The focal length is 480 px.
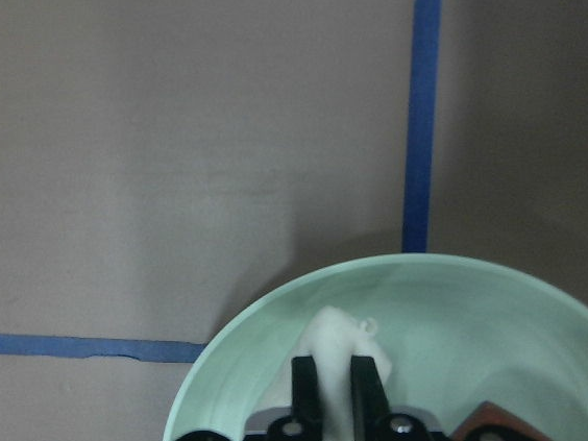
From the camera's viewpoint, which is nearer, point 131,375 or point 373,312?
point 373,312

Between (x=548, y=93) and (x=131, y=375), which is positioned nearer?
(x=548, y=93)

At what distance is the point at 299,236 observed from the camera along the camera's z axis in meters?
0.198

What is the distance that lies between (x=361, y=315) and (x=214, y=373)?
0.062 m

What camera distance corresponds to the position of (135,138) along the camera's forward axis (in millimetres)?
197

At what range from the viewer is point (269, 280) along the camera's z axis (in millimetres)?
203

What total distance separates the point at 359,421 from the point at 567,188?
122 mm

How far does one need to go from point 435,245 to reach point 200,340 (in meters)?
0.108

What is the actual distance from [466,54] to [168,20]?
11.4cm

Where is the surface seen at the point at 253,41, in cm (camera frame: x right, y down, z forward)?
(-1.5, -6.9, 18.5)

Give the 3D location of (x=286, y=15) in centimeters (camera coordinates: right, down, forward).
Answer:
(-0.3, -7.8, 18.2)

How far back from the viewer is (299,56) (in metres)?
0.185

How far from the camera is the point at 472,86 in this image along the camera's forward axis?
0.181 m

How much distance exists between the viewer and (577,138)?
18.1 centimetres

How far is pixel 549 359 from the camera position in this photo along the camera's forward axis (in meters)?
0.189

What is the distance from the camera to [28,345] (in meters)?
0.220

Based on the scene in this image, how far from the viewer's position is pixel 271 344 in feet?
0.642

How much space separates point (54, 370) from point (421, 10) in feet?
0.715

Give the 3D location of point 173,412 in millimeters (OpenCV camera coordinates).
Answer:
(-47, 75, 189)

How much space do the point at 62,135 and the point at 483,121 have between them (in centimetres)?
16.8
